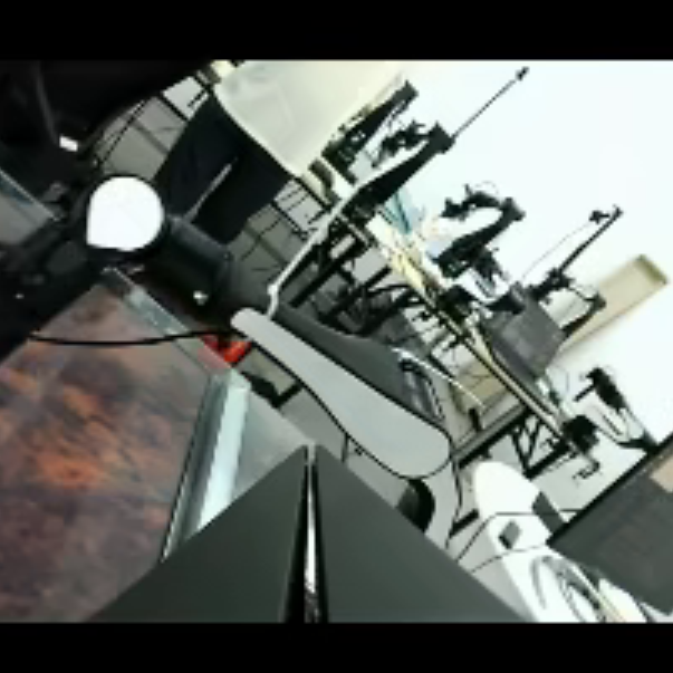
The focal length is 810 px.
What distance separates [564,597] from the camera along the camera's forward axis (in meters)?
1.86

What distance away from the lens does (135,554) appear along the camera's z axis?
83.5 cm

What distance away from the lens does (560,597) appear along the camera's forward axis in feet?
6.04

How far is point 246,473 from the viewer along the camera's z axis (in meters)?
1.10

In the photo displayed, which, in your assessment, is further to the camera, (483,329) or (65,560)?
(483,329)

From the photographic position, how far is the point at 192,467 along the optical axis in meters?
1.02

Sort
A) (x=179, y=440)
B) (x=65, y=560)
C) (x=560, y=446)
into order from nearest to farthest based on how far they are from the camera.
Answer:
(x=65, y=560)
(x=179, y=440)
(x=560, y=446)

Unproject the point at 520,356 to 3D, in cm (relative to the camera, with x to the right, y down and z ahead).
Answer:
(78.6, 8.7, 347.2)

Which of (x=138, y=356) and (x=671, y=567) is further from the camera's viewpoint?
(x=671, y=567)

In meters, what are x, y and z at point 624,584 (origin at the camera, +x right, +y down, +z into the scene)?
(0.675, 0.582, 1.901)

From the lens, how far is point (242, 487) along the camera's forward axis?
1.07 metres

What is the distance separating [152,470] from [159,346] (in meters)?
0.26

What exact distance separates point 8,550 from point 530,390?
282.8 cm

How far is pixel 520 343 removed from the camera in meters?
3.45

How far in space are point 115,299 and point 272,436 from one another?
0.32m

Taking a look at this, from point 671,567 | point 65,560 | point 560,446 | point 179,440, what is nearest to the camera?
point 65,560

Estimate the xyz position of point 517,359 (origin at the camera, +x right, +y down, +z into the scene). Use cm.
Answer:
(77.2, 10.1, 347.1)

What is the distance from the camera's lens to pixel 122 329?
3.668 ft

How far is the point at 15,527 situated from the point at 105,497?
0.14 m

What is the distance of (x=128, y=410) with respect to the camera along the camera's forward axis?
99.4 cm

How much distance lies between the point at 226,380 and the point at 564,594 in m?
1.09

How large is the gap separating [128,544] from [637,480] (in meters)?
1.25
